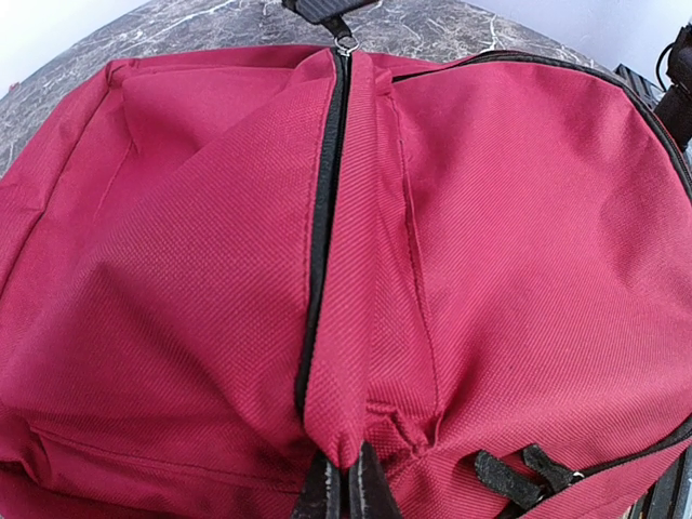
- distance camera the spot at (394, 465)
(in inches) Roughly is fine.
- 4 in
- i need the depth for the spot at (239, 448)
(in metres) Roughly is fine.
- 0.11 m
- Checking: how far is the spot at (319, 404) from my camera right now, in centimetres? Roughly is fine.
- 8 cm
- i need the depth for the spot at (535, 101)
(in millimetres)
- 186 mm
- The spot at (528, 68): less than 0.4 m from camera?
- yes
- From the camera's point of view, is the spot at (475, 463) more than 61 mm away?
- yes
